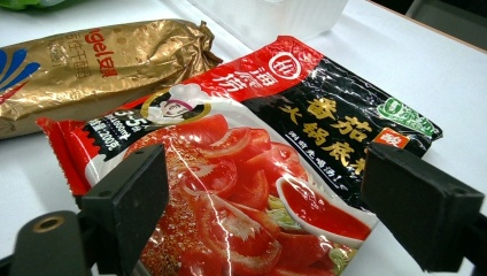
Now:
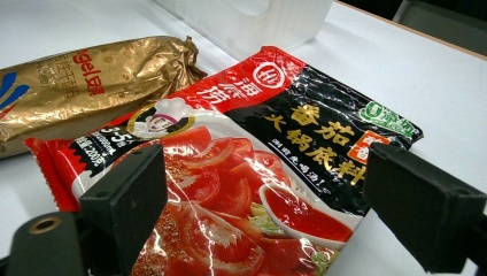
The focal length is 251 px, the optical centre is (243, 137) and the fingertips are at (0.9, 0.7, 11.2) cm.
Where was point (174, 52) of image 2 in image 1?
[189, 36]
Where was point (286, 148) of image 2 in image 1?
[303, 142]
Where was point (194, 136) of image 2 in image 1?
[211, 124]
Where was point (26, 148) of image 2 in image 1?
[38, 128]
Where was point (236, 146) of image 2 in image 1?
[253, 137]
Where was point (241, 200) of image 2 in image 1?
[259, 192]
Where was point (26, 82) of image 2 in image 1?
[37, 60]
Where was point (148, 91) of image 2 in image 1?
[162, 75]
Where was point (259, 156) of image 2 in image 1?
[276, 148]
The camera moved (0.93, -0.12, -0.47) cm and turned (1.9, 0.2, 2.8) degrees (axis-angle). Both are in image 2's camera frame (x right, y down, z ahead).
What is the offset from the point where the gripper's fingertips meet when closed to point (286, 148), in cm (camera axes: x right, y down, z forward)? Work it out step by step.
Match in image 1: (303, 142)
Lens distortion: small
Corrected for the turn = (303, 142) rotated by (-1.9, -0.2, -2.8) degrees = (303, 147)
Disparity in x = 303 - 286 = 17 px
Pixels from centre = 303 - 243 = 60 px
Depth = (focal length * move right - pixels from centre * move ahead) / disparity = (251 * 0.93 - 60 * (-0.47)) / 17 = (233.43 - (-28.2)) / 17 = 261.63 / 17 = 15.4 cm
Right of the camera = (x - centre x) * depth / focal length = (286 - 243) * 15.4 / 251 = 2.6 cm
Down from the camera = (y - centre y) * depth / focal length = (148 - 137) * 15.4 / 251 = 0.7 cm
Offset = (right, down, depth) - fingertips = (2.6, 0.7, 15.4) - (0.9, 0.7, 11.2) = (1.7, 0.0, 4.2) cm
Would closing now pinch that exact spot? no
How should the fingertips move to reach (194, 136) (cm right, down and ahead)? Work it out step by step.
Match in image 1: (211, 124)
Lens distortion: small
Corrected for the turn = (211, 124) rotated by (-1.9, -0.2, -2.8) degrees = (210, 134)
Disparity in x = 210 - 194 = 16 px
Pixels from centre = 210 - 243 = -33 px
Depth = (focal length * move right - pixels from centre * move ahead) / disparity = (251 * 0.93 - (-33) * (-0.47)) / 16 = (233.43 - 15.51) / 16 = 217.92 / 16 = 13.6 cm
Right of the camera = (x - centre x) * depth / focal length = (194 - 243) * 13.6 / 251 = -2.7 cm
Down from the camera = (y - centre y) * depth / focal length = (136 - 137) * 13.6 / 251 = -0.1 cm
Offset = (right, down, depth) - fingertips = (-2.7, -0.1, 13.6) - (0.9, 0.7, 11.2) = (-3.6, -0.8, 2.4) cm
Would closing now pinch that exact spot? no
